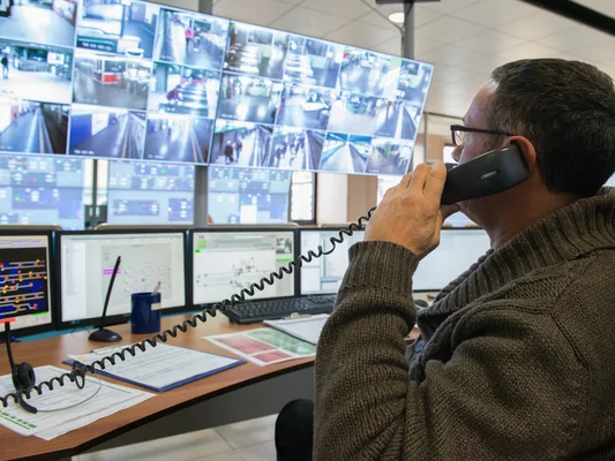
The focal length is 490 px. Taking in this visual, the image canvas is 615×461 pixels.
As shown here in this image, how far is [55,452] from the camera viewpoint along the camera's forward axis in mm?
862

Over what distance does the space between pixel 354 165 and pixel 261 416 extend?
1.58 metres

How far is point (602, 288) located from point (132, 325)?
1.41 metres

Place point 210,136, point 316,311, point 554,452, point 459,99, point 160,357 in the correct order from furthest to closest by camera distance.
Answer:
1. point 459,99
2. point 210,136
3. point 316,311
4. point 160,357
5. point 554,452

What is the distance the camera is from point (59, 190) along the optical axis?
187 inches

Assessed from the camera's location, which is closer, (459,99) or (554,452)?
(554,452)

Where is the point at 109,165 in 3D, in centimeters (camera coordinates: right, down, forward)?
(-193, -64, 482)

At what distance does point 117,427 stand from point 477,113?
918 millimetres

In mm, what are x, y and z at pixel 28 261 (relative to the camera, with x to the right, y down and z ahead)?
(-835, 92, 1487)

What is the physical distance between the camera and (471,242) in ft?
7.70

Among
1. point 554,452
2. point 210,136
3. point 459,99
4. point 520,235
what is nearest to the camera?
point 554,452

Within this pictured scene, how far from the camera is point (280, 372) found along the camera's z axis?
1303 millimetres

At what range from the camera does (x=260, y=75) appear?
258cm

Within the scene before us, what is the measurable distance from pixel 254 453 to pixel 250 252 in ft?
3.47

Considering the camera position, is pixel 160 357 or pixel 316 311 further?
pixel 316 311

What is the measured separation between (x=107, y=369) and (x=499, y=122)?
3.59 feet

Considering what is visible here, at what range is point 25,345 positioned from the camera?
4.98 feet

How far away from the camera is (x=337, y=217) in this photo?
20.6ft

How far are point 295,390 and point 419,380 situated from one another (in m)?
1.61

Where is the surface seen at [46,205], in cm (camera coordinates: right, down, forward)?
(-244, -23, 465)

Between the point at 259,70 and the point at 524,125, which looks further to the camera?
the point at 259,70

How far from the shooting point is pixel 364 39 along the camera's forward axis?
15.1 feet

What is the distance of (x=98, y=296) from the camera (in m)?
1.65
